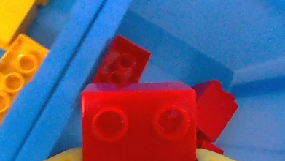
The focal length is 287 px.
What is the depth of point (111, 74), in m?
0.217
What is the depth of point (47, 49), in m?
0.230
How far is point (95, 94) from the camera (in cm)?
7.5
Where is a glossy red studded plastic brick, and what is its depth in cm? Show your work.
Pixel: (138, 151)
Endpoints: (82, 157), (196, 157)
Size in the image = 196 − 82 = 114 px
Real size ≈ 3.0 cm
Distance = focal length × real size ÷ size in the image = 287 × 3.0 ÷ 114 = 7.6 cm
